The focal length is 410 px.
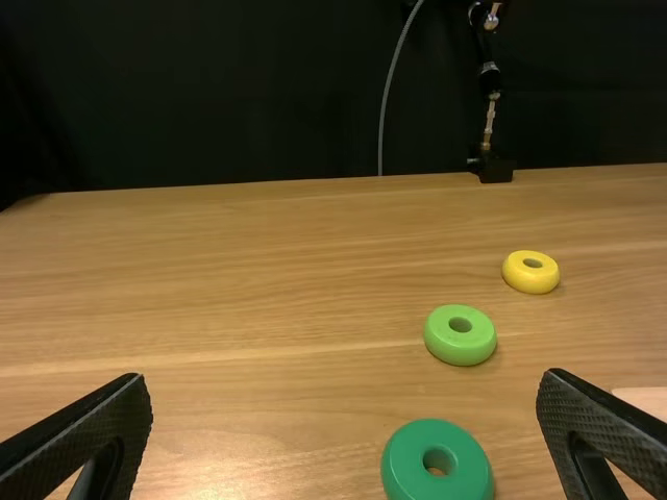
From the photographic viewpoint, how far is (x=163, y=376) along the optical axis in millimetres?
289

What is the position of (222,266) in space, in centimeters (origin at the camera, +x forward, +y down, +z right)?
(41.1, 1.8, -11.5)

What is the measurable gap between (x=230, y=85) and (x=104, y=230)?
0.286 m

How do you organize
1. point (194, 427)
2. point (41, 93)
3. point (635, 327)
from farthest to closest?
point (41, 93)
point (635, 327)
point (194, 427)

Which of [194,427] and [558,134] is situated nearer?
[194,427]

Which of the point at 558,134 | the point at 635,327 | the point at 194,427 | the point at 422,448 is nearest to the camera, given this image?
the point at 422,448

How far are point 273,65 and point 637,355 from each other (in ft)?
1.861

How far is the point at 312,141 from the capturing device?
2.191 feet

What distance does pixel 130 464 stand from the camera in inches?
2.88

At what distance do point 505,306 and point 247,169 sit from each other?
48.0cm

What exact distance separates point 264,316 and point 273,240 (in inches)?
5.17

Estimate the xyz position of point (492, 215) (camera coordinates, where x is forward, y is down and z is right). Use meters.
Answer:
(0.498, -0.040, 0.190)

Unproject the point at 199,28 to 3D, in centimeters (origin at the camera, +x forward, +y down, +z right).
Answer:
(57.6, -31.3, -19.6)

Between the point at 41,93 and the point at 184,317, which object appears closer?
the point at 184,317

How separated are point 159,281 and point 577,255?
41.7 centimetres

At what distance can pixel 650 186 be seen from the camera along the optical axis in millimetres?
561

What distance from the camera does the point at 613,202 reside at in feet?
1.705

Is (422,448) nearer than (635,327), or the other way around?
(422,448)

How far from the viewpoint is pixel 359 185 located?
0.584 meters

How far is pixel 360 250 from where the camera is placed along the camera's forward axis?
0.432m

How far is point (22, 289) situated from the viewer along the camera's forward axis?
15.14 inches

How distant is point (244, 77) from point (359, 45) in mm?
179

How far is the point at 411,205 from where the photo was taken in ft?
1.720
